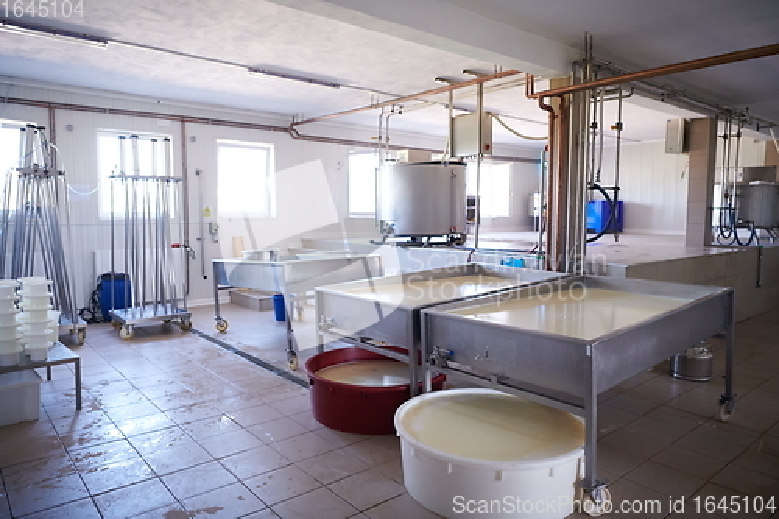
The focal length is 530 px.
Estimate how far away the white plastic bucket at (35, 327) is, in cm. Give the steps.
Edge pixels: (21, 328), (50, 327)
Actual size ≈ 16.6 cm
Apparent size = √((50 − 21)² + (328 − 327)²) = 29 px
Depth = focal length × actual size ÷ apparent size = 530 × 16.6 ÷ 29 = 303.4 cm
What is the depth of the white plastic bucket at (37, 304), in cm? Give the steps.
Edge pixels: (20, 304), (50, 302)
Actual size ≈ 17.0 cm
Apparent size = √((50 − 20)² + (304 − 302)²) = 30 px
Depth = focal length × actual size ÷ apparent size = 530 × 17.0 ÷ 30 = 300.3 cm
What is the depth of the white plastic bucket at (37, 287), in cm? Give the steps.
Edge pixels: (21, 288), (50, 286)
Actual size ≈ 17.0 cm
Apparent size = √((50 − 21)² + (288 − 286)²) = 29 px
Depth = focal length × actual size ÷ apparent size = 530 × 17.0 ÷ 29 = 310.7 cm
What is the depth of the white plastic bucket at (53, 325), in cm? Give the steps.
Edge pixels: (55, 310), (53, 344)
Actual size ≈ 21.8 cm
Apparent size = √((55 − 53)² + (344 − 310)²) = 34 px
Depth = focal length × actual size ÷ apparent size = 530 × 21.8 ÷ 34 = 339.8 cm
